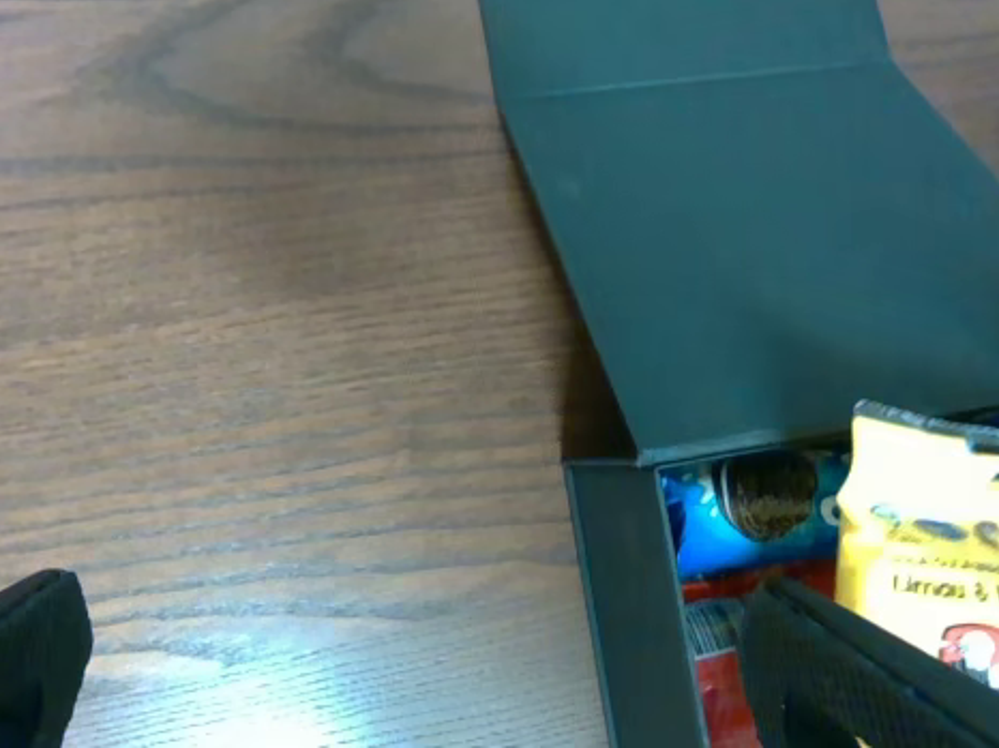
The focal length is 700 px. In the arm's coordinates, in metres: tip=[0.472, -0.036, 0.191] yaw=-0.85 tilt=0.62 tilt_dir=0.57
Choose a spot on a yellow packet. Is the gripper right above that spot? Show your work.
Yellow packet: pixel (963, 500)
Where the gripper would land: (354, 517)
Offset right in the picture ≈ 0.163 m
Offset up in the picture ≈ 0.013 m
Picture right, in the arm's axes = (cos(yaw), sin(yaw)) = (cos(-0.85), sin(-0.85)) = (0.660, -0.751)
Picture up, in the arm's axes = (-sin(yaw), cos(yaw)) = (0.751, 0.660)
Move = offset right * picture right + offset up * picture up = 0.163 * (0.660, -0.751) + 0.013 * (0.751, 0.660) = (0.117, -0.114) m
New position = tip + move = (0.472, -0.036) + (0.117, -0.114) = (0.589, -0.150) m
Distance to move = sqrt(0.117^2 + (-0.114)^2) = 0.163 m
Lined up (within 0.02 m)? 0.163 >= 0.02, so no
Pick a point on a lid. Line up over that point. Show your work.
Lid: pixel (815, 268)
Where the gripper would land: (354, 517)
Offset right in the picture ≈ 0.171 m
Offset up in the picture ≈ 0.096 m
Picture right, in the arm's axes = (cos(yaw), sin(yaw)) = (cos(-0.85), sin(-0.85)) = (0.660, -0.751)
Picture up, in the arm's axes = (-sin(yaw), cos(yaw)) = (0.751, 0.660)
Move = offset right * picture right + offset up * picture up = 0.171 * (0.660, -0.751) + 0.096 * (0.751, 0.660) = (0.185, -0.065) m
New position = tip + move = (0.472, -0.036) + (0.185, -0.065) = (0.657, -0.101) m
Distance to move = sqrt(0.185^2 + (-0.065)^2) = 0.196 m
Lined up before the move (within 0.02 m)? 0.196 >= 0.02, so no
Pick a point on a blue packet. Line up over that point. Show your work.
Blue packet: pixel (753, 502)
Where the gripper would land: (354, 517)
Offset right in the picture ≈ 0.148 m
Offset up in the picture ≈ 0.009 m
Picture right, in the arm's axes = (cos(yaw), sin(yaw)) = (cos(-0.85), sin(-0.85)) = (0.660, -0.751)
Picture up, in the arm's axes = (-sin(yaw), cos(yaw)) = (0.751, 0.660)
Move = offset right * picture right + offset up * picture up = 0.148 * (0.660, -0.751) + 0.009 * (0.751, 0.660) = (0.104, -0.105) m
New position = tip + move = (0.472, -0.036) + (0.104, -0.105) = (0.576, -0.141) m
Distance to move = sqrt(0.104^2 + (-0.105)^2) = 0.148 m
Lined up before the move (within 0.02 m)? 0.148 >= 0.02, so no
